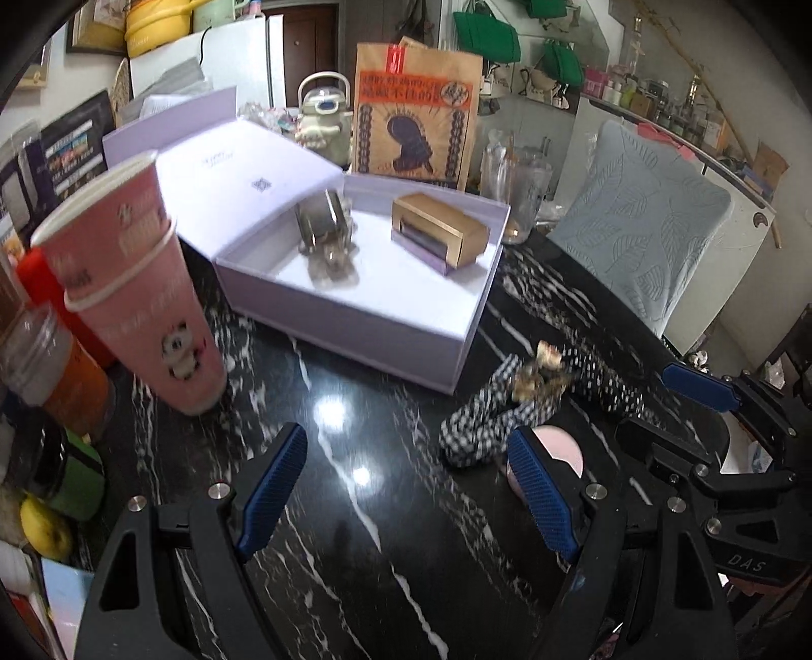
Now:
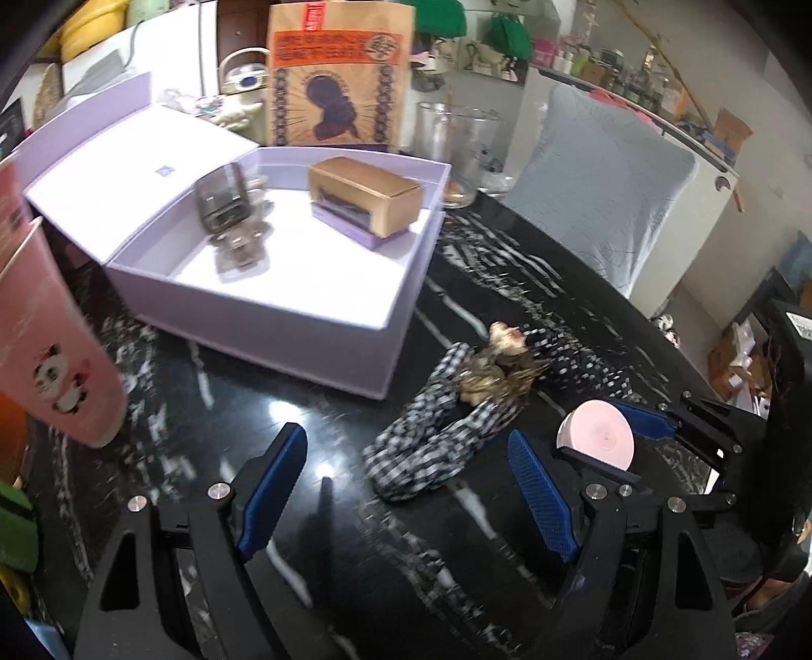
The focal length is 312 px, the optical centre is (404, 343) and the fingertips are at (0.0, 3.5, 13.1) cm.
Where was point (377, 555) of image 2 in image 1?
[438, 510]
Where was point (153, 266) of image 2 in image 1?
[255, 267]
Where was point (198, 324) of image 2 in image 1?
[296, 320]
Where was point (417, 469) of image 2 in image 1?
[479, 442]
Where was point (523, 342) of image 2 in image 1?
[560, 359]
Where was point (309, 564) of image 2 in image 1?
[382, 515]
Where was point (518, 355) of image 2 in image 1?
[556, 369]
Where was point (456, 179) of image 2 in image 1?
[514, 218]
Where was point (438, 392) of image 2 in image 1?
[495, 390]
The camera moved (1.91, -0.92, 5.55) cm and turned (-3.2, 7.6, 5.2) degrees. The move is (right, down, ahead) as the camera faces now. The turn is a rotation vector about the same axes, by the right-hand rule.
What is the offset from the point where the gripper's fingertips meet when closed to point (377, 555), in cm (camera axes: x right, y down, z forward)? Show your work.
Match in image 1: (438, 510)
Lens distortion: too large to triangulate
Depth by eye ~ 12.3 cm
Right of the camera ~ -1.3 cm
Down from the camera ~ 10.1 cm
From the fingertips = (right, down, depth) - fingertips = (-1.3, 10.1, 12.3) - (0.0, 3.5, 13.1) = (-1.3, 6.6, -0.8) cm
Between the fingers? no
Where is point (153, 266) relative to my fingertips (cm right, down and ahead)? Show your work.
Match in image 1: (255, 267)
Lens distortion: too large to triangulate
Depth by eye ~ 19.4 cm
Right of the camera ~ -21.3 cm
Down from the camera ~ -6.6 cm
From the fingertips = (right, down, depth) - fingertips = (-21.3, -6.6, 19.4) - (0.0, 3.5, 13.1) = (-21.3, -10.1, 6.3) cm
Between the fingers? no
